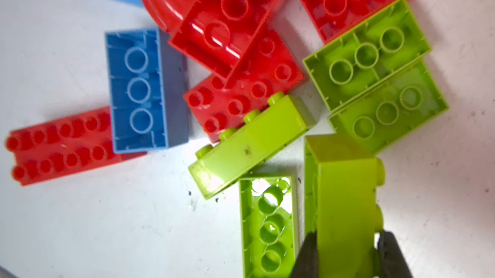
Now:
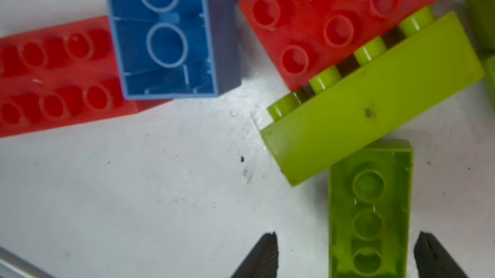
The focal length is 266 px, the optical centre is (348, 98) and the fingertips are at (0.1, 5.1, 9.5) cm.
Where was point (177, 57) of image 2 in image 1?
[147, 127]
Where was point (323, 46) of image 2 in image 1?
[227, 116]
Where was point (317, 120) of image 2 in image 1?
[219, 158]
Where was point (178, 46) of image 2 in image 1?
[147, 121]
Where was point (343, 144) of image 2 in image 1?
[234, 171]
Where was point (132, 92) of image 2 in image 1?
[119, 149]
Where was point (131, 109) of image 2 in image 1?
[117, 159]
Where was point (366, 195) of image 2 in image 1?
[265, 211]
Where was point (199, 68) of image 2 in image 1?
[160, 132]
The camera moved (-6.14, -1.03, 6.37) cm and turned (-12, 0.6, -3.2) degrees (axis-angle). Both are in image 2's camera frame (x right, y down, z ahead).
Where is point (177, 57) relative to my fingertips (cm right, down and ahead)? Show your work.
In image 1: (147, 127)
Lens distortion: small
Corrected for the turn = (147, 127) rotated by (12, -0.6, 3.2) degrees = (142, 60)
Disparity in x = 142 − 177 = -35 px
Pixels from centre = 142 − 348 = -206 px
Depth = (focal length × move right − pixels from centre × move ahead) / disparity = (266 × (-6.14) − (-206) × 6.37) / (-35) = (-1633.24 − (-1312.22)) / (-35) = -321.02 / (-35) = 9.2 cm
Right of the camera = (x − centre x) × depth / focal length = (177 − 348) × 9.2 / 266 = -5.9 cm
Down from the camera = (y − centre y) × depth / focal length = (57 − 98) × 9.2 / 266 = -1.4 cm
From the fingertips = (right, down, depth) − fingertips = (-5.9, -1.4, 9.2) − (0.1, 5.1, 9.5) = (-6.0, -6.5, -0.3) cm
Between the fingers? no
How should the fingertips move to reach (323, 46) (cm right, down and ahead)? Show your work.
In image 1: (227, 116)
Lens distortion: small
Corrected for the turn = (227, 116) rotated by (12, -0.6, 3.2) degrees = (223, 53)
Disparity in x = 223 − 323 = -100 px
Pixels from centre = 223 − 348 = -125 px
Depth = (focal length × move right − pixels from centre × move ahead) / disparity = (266 × (-6.14) − (-125) × 6.37) / (-100) = (-1633.24 − (-796.25)) / (-100) = -836.99 / (-100) = 8.4 cm
Right of the camera = (x − centre x) × depth / focal length = (323 − 348) × 8.4 / 266 = -0.8 cm
Down from the camera = (y − centre y) × depth / focal length = (46 − 98) × 8.4 / 266 = -1.6 cm
From the fingertips = (right, down, depth) − fingertips = (-0.8, -1.6, 8.4) − (0.1, 5.1, 9.5) = (-0.9, -6.7, -1.1) cm
Between the fingers? no
